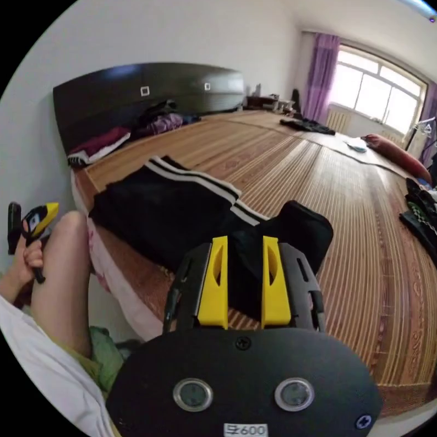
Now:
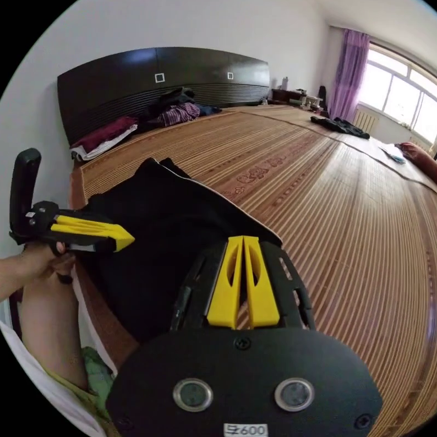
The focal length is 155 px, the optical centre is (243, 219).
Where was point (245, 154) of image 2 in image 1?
[222, 153]
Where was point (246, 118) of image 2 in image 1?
[223, 125]
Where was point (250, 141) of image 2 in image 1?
[225, 143]
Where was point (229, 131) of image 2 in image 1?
[208, 136]
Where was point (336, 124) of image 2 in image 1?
[302, 124]
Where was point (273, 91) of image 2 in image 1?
[247, 97]
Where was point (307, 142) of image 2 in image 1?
[272, 141]
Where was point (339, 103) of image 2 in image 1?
[312, 105]
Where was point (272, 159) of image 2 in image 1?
[241, 155]
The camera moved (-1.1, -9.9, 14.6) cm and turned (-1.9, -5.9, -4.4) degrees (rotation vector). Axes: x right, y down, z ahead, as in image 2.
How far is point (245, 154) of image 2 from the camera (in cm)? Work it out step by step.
In image 1: (222, 153)
Lens distortion: small
With the camera's turn undone = (222, 153) rotated by (1.9, 5.9, 4.4) degrees = (243, 147)
Parallax in y = 147 − 154 = -7 px, too small to triangulate
Depth by eye ≈ 49.6 cm
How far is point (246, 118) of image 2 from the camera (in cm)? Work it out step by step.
In image 1: (223, 125)
Lens distortion: too large to triangulate
Depth by eye ≈ 84.2 cm
